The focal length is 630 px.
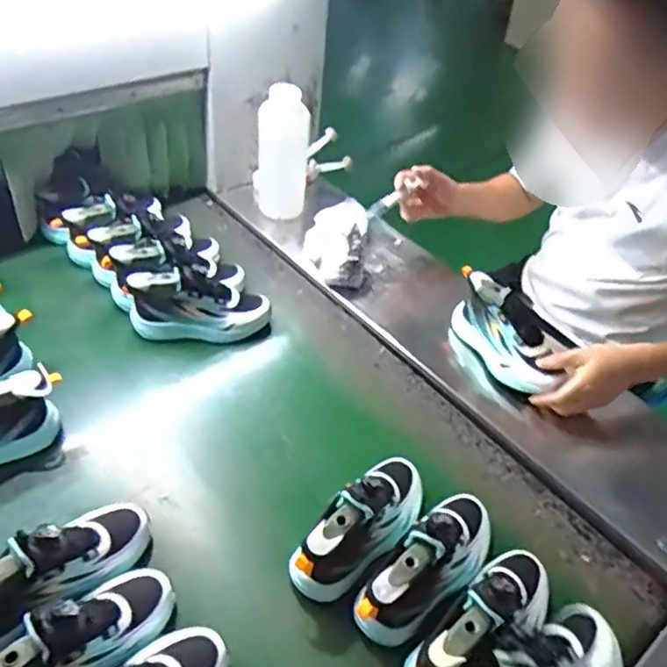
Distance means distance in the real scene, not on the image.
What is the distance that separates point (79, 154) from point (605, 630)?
1120mm

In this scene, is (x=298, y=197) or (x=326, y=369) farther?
(x=298, y=197)

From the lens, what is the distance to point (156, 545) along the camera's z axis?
80.2 centimetres

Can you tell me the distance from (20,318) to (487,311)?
2.383 feet

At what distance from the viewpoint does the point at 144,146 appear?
1.211m

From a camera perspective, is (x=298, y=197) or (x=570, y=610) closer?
(x=570, y=610)

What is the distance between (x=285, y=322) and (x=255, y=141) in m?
0.430

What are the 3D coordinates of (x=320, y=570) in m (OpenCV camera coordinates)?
(-0.015, 0.274, 0.727)

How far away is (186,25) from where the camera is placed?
100.7 centimetres

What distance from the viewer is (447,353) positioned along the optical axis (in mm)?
1165

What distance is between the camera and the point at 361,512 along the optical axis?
0.732 m

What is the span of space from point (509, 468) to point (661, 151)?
0.527 m

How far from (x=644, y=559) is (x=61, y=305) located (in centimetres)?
100.6

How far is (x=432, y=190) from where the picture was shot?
1.143 meters

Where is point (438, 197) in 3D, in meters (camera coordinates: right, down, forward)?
(0.190, -0.248, 1.142)

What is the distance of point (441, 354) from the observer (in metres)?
1.165

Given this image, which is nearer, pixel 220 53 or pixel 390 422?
pixel 390 422

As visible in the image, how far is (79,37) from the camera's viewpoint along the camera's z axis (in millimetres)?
886

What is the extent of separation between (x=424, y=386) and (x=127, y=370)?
19.18 inches

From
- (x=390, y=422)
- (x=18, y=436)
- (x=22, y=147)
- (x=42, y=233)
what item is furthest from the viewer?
(x=42, y=233)

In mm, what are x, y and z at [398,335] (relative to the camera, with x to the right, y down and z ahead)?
(122, 4, 1170)

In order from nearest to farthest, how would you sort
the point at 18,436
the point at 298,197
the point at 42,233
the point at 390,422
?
the point at 18,436 < the point at 390,422 < the point at 42,233 < the point at 298,197

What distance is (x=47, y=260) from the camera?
1.200 m
